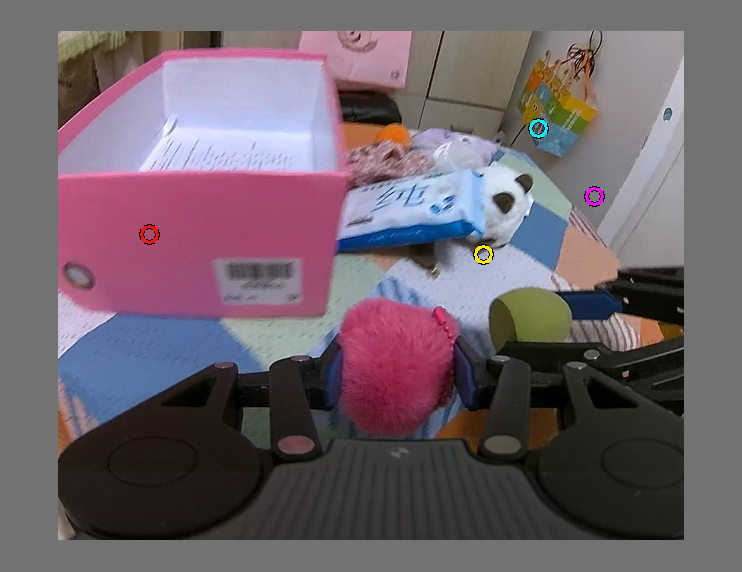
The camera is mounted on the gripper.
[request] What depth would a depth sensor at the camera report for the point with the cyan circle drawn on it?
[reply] Somewhere near 85.6 cm.
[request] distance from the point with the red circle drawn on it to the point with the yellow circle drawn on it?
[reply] Roughly 26.7 cm in a straight line.
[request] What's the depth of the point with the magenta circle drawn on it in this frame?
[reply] Maybe 80.2 cm.
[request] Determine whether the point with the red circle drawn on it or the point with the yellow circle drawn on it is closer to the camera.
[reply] The point with the red circle drawn on it is closer.
